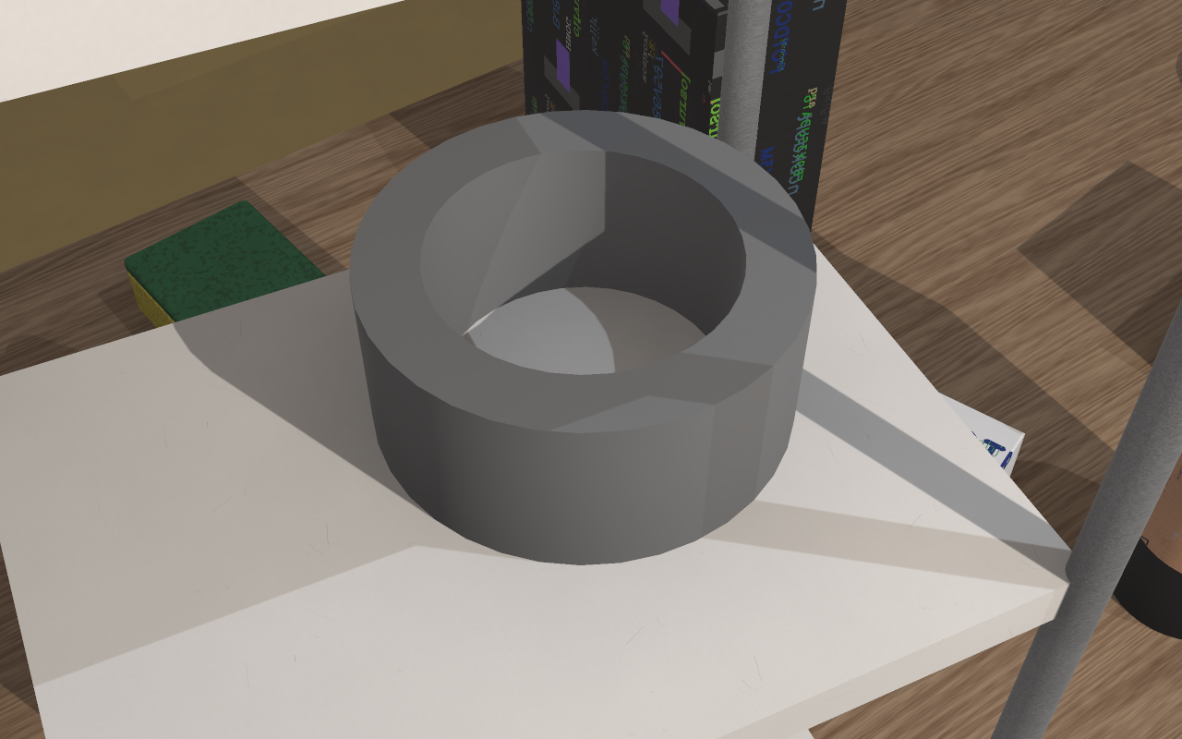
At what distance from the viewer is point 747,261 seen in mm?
331

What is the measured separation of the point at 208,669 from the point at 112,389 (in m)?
0.091

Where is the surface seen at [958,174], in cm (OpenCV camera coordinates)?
(19.9, -10.6, 77.4)

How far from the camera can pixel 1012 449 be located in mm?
561

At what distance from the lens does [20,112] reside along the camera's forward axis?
1795 mm

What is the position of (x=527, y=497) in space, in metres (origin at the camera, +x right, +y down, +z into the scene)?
(-0.014, 0.028, 0.315)

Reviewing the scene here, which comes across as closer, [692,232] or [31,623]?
[31,623]

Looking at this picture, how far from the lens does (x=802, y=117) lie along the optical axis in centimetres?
59.8

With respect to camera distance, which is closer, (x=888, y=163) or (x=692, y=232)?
(x=692, y=232)

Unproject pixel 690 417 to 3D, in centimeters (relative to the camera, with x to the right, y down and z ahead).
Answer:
(2.1, 1.0, 30.1)

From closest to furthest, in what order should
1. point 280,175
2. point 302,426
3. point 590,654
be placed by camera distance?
point 590,654 → point 302,426 → point 280,175

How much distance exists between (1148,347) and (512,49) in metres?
1.322

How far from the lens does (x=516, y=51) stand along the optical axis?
74.21 inches

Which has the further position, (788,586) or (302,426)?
(302,426)

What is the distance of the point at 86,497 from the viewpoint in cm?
34.5

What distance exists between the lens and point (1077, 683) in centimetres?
56.5

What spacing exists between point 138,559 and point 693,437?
0.134 meters

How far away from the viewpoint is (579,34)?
2.158ft

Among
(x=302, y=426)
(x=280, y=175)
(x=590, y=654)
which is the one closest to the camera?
(x=590, y=654)

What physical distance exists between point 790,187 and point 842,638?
338mm

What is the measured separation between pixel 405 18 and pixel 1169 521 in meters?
1.564

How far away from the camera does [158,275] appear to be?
67.2 centimetres

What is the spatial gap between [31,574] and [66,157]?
60.07 inches
